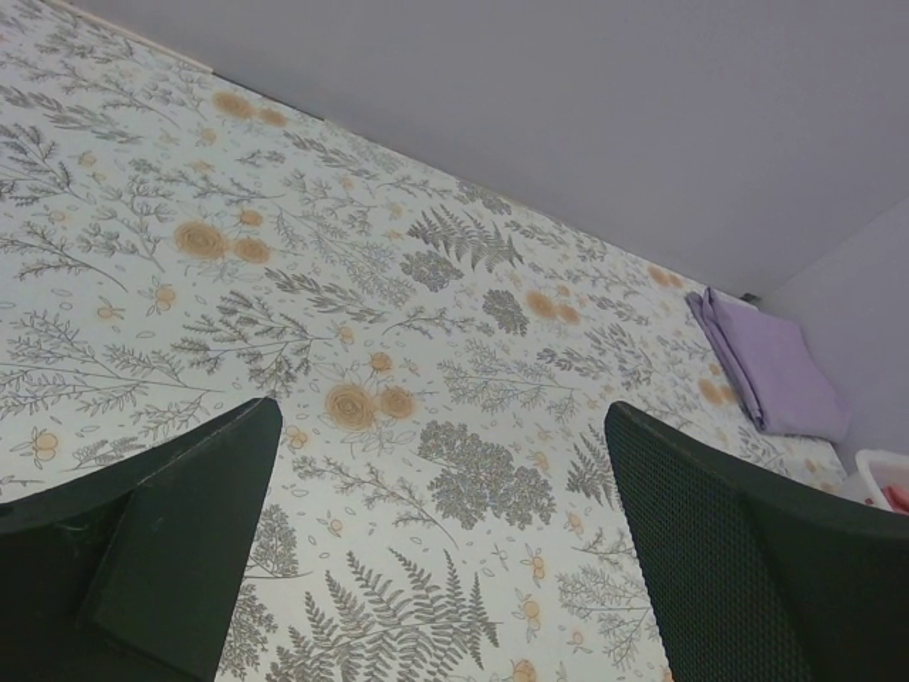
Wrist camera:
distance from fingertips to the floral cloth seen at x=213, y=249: 36.2cm
